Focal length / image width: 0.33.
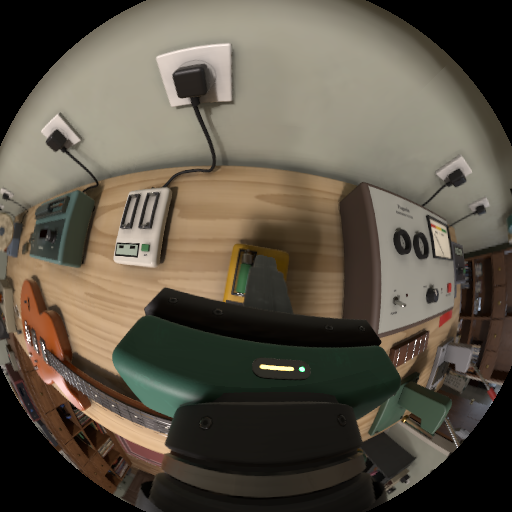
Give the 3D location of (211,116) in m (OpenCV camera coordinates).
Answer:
(-0.063, -0.198, 0.175)

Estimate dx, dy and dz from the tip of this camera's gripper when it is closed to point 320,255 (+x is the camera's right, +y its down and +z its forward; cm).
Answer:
(9.4, -1.2, 6.8)

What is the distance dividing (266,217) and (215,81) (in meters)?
0.210

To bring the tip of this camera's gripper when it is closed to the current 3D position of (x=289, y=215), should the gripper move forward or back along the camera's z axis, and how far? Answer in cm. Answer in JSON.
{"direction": "forward", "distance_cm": 7.6}

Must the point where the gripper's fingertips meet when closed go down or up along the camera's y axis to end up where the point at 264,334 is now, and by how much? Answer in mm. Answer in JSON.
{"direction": "down", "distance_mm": 19}

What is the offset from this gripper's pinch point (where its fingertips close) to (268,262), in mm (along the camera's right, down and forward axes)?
(4, -5, -21)

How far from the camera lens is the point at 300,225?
25.9 centimetres

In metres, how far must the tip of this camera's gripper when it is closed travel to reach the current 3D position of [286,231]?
0.094

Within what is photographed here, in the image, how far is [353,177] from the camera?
0.287m

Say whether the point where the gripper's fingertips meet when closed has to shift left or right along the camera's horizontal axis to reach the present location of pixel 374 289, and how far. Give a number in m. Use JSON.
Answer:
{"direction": "right", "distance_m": 0.137}

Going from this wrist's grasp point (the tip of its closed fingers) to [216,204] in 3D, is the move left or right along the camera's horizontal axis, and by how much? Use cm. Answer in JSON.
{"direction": "left", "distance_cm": 7.2}

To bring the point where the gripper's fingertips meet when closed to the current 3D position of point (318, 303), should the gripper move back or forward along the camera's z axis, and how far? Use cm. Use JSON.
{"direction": "forward", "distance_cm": 5.5}

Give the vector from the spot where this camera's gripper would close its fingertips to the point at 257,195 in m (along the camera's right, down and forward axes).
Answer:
(-0.006, -0.110, 0.078)

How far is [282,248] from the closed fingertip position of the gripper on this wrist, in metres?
0.076

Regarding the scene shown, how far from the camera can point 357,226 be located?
0.209m

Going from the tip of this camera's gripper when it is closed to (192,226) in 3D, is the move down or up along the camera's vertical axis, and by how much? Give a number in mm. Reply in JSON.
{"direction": "up", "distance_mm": 57}

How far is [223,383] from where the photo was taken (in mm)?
36

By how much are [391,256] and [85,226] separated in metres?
0.535

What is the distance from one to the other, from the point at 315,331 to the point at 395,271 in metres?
0.192

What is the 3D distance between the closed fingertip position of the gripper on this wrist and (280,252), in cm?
4.9
